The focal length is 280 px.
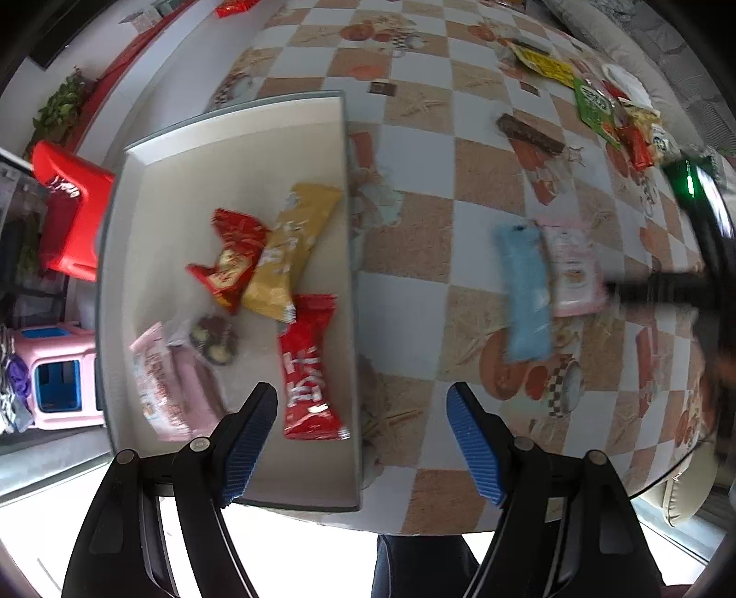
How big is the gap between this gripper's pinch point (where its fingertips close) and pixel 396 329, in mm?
68

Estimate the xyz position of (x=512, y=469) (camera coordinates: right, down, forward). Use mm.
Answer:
(43, 45, 64)

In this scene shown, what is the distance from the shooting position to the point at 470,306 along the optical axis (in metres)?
0.190

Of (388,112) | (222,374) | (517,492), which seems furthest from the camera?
(388,112)

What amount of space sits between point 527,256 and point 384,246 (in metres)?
0.107

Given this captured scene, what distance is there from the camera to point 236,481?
0.221ft

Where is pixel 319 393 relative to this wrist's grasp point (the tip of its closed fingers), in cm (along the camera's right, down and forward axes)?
(-2.5, 1.3, 3.0)

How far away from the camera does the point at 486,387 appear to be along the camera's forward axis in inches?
7.28

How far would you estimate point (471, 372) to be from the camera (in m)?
0.186

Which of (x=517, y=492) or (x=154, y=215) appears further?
(x=154, y=215)

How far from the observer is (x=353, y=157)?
0.659 feet

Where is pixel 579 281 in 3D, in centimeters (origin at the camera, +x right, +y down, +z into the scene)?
(16.6, -2.5, 16.8)

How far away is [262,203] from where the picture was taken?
190 millimetres

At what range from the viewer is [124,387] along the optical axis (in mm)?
179

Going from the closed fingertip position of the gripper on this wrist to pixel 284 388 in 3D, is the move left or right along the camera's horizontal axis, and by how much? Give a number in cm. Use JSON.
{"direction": "left", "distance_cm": 5.1}

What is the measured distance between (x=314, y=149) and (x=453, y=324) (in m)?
0.170

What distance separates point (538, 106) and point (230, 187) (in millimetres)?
325

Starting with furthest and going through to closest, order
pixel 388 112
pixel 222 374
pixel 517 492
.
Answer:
pixel 388 112
pixel 222 374
pixel 517 492

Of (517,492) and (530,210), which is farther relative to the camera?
(530,210)

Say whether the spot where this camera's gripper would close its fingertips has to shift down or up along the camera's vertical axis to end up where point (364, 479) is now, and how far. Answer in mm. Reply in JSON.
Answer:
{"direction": "down", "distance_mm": 87}

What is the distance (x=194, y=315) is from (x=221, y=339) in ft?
0.094

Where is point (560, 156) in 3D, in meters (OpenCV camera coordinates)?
(0.198, -0.156, 0.197)

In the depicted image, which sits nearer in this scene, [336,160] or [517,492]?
[517,492]

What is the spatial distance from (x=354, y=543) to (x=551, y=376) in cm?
87.3

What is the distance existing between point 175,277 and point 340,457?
0.603 ft

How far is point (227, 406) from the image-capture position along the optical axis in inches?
6.96

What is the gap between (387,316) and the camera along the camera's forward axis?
0.626 feet
